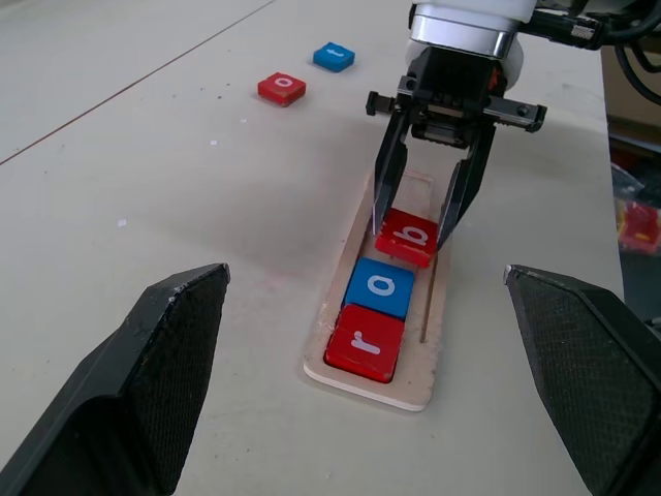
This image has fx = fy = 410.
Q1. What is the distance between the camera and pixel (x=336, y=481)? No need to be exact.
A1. It's roughly 6 inches from the lens.

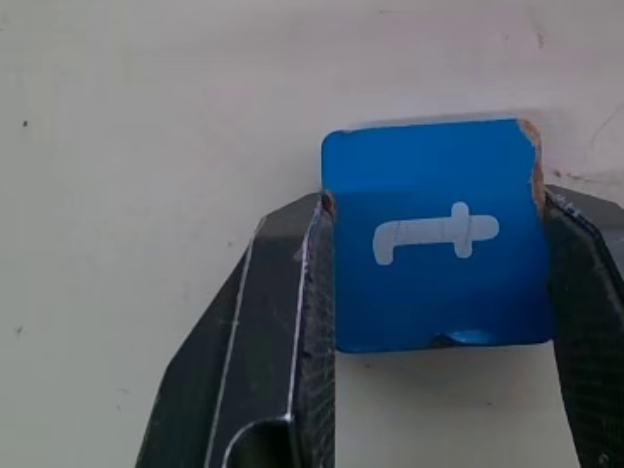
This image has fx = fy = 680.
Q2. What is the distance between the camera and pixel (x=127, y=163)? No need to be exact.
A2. It's roughly 5 inches from the lens.

